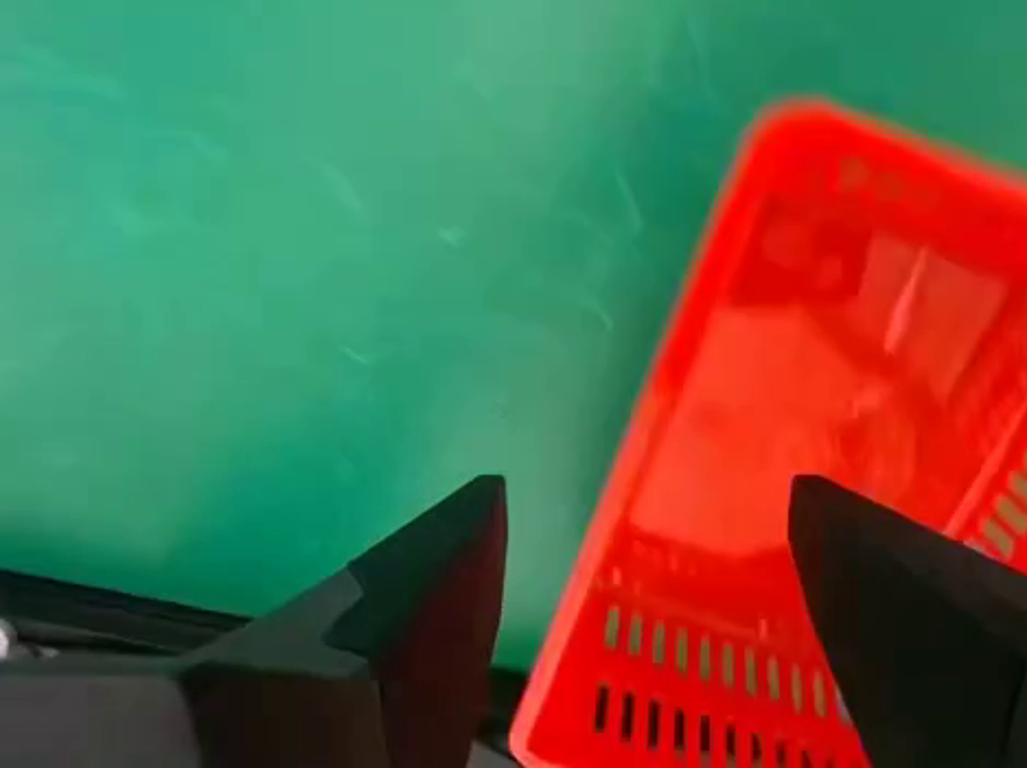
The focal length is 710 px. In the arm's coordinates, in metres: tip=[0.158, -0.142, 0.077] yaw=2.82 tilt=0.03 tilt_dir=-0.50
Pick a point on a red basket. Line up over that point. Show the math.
Red basket: pixel (960, 344)
Going straight down, the gripper lands at: (632, 347)
Offset right in the picture ≈ 0.079 m
Offset up in the picture ≈ 0.005 m
Picture right, in the arm's axes = (cos(yaw), sin(yaw)) = (cos(2.82), sin(2.82)) = (-0.949, 0.316)
Picture up, in the arm's axes = (-sin(yaw), cos(yaw)) = (-0.316, -0.949)
Move = offset right × picture right + offset up × picture up = 0.079 × (-0.949, 0.316) + 0.005 × (-0.316, -0.949) = (-0.077, 0.020) m
Goal = tip + move = (0.158, -0.142) + (-0.077, 0.020) = (0.081, -0.122) m
Distance to move = √((-0.077)² + 0.020²) = 0.080 m
Lined up before moving (within 0.02 m)? 0.080 ≥ 0.02, so no
